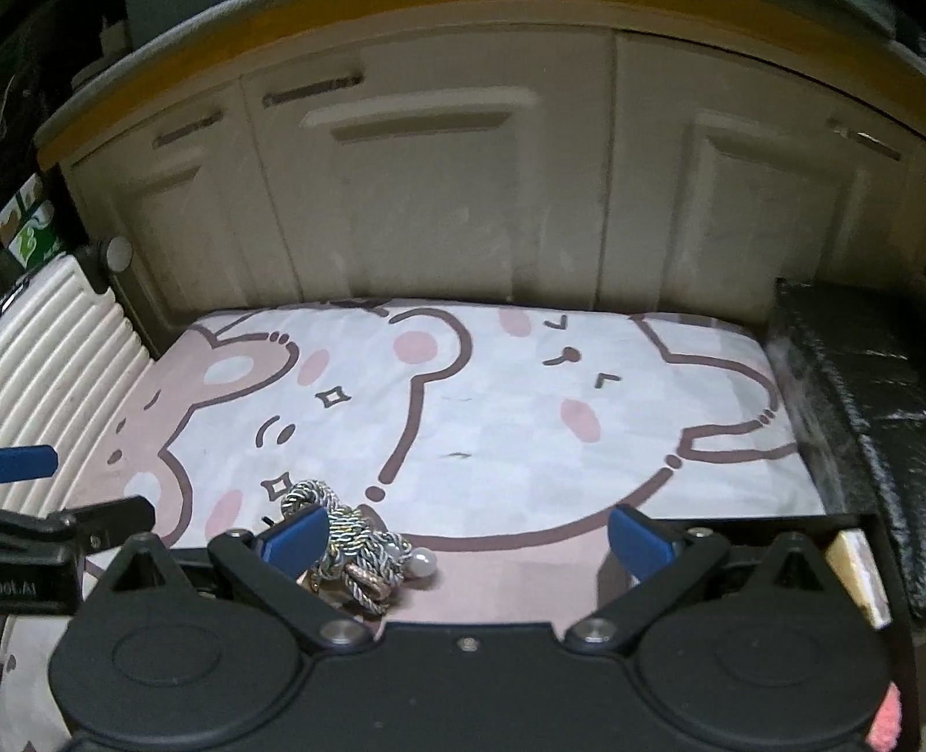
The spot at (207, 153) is 21.4 cm above the work surface.
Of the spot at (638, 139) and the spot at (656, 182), the spot at (638, 139) is higher.
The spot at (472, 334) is 0.0 cm above the work surface.
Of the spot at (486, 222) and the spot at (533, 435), the spot at (533, 435) is lower.
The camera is 26.8 cm above the work surface.
